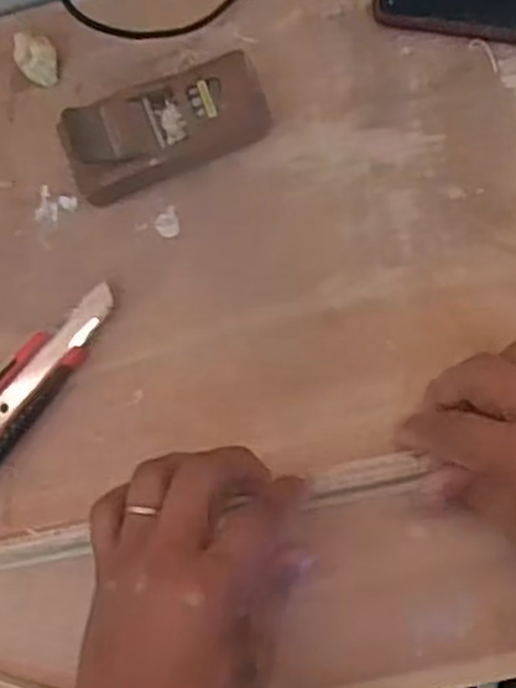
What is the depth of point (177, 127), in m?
0.423
